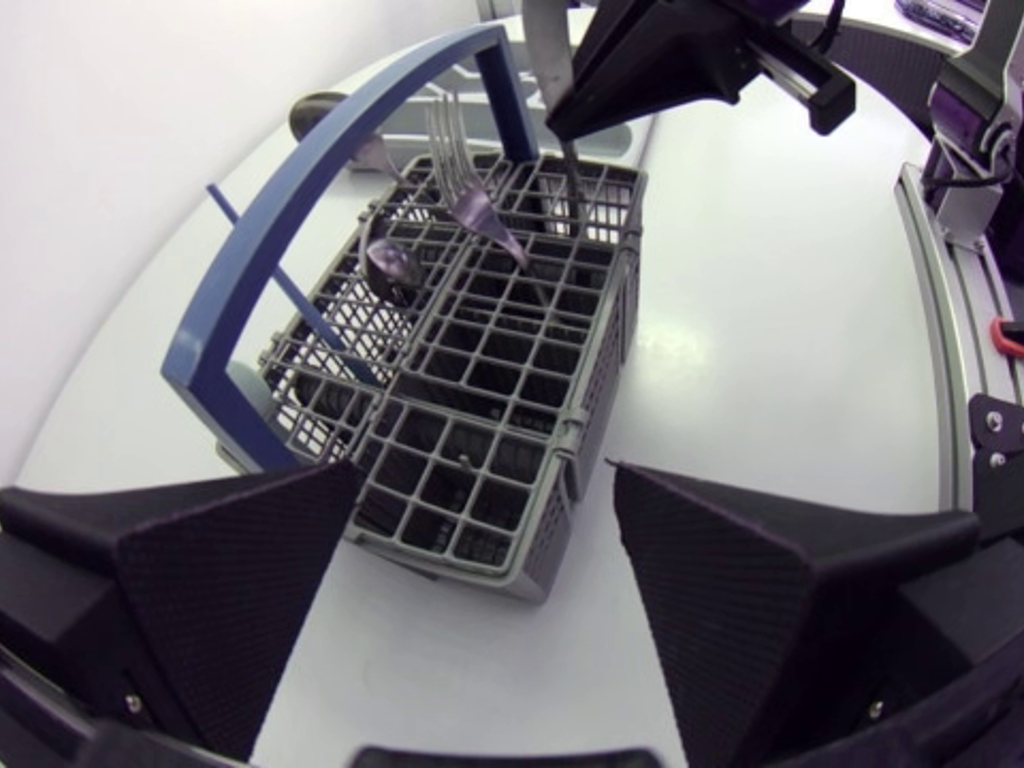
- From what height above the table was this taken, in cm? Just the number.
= 27.5
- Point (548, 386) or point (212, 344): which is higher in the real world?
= point (212, 344)
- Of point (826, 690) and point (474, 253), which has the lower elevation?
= point (474, 253)
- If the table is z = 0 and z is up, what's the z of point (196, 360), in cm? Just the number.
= 20.8
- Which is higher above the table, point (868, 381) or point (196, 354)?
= point (196, 354)
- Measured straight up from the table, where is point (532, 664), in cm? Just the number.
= 0.0
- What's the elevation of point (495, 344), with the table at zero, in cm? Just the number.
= 11.5
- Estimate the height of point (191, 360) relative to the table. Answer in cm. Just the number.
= 20.8
